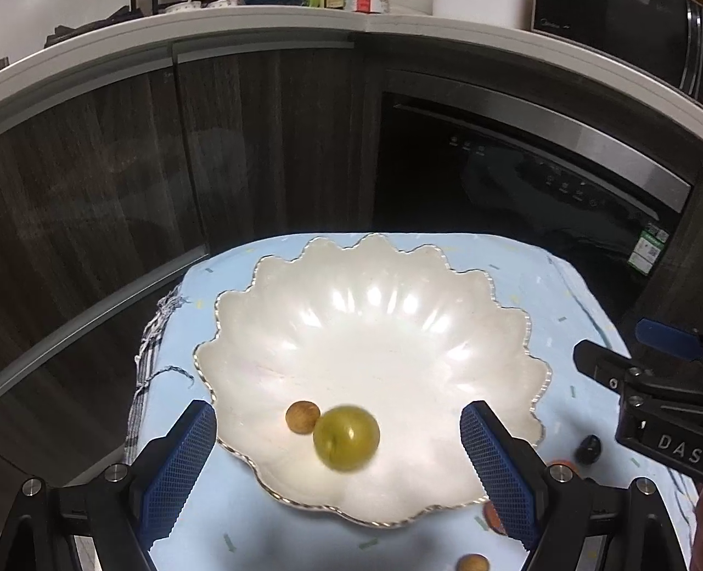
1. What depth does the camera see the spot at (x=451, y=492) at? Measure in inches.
around 7.5 inches
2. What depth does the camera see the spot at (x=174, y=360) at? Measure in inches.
around 11.6 inches
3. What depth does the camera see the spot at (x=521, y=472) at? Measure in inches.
around 2.7 inches
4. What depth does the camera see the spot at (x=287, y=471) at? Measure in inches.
around 8.1 inches
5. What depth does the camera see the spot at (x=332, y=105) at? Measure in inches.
around 23.3 inches
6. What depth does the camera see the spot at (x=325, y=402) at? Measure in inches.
around 10.8 inches
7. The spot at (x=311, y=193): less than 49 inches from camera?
yep
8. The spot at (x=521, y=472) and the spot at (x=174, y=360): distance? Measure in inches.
around 12.5 inches
